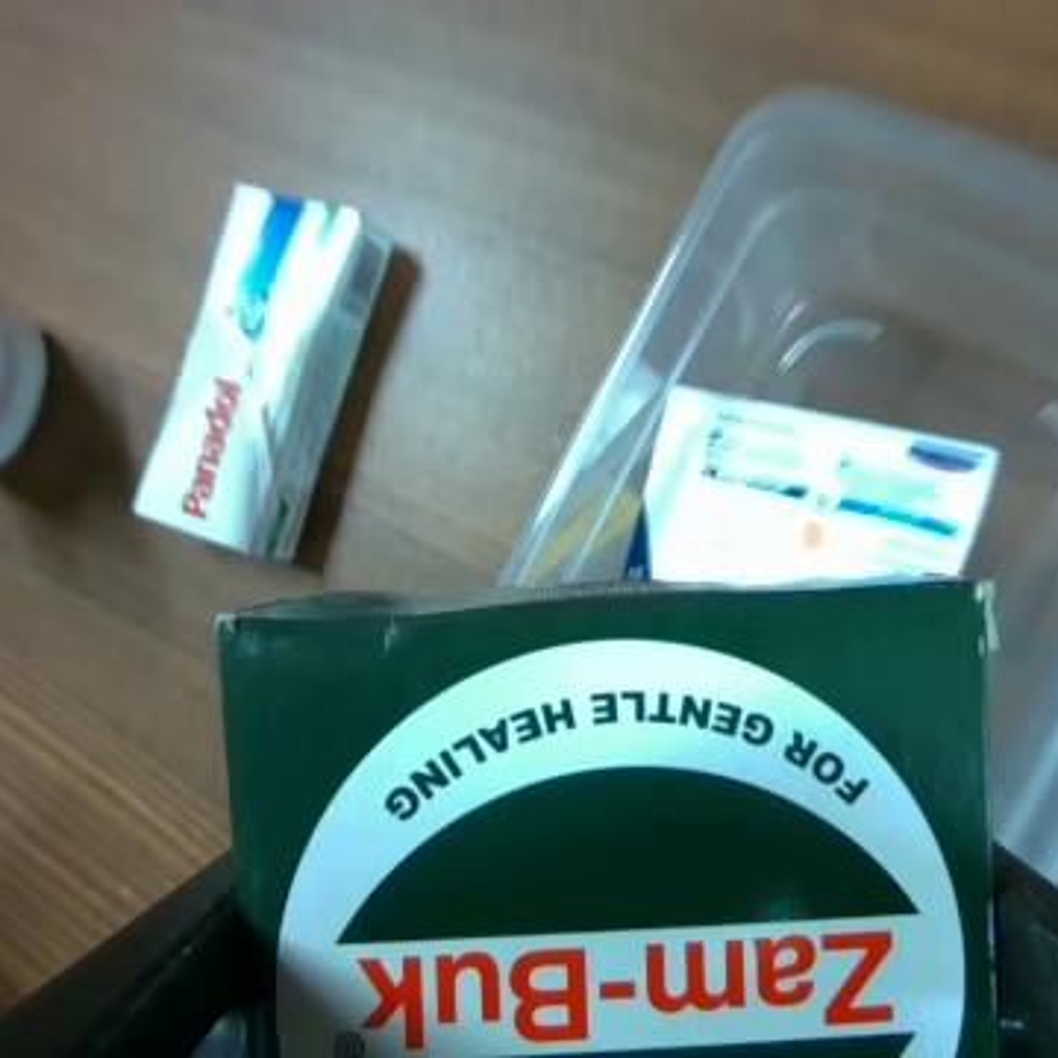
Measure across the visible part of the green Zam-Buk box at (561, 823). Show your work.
Actual size ≈ 6.2 cm
Edge pixels: (233, 829), (985, 817)
Apparent size = √((985 - 233)² + (829 - 817)²) = 752 px
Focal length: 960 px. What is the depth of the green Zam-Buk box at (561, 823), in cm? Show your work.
Depth = focal length × actual size / apparent size = 960 × 6.2 / 752 = 7.9 cm
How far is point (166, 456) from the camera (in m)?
0.324
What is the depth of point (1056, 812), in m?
0.278
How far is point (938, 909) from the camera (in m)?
0.080
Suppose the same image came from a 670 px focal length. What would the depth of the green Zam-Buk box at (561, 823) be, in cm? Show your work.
Depth = focal length × actual size / apparent size = 670 × 6.2 / 752 = 5.5 cm
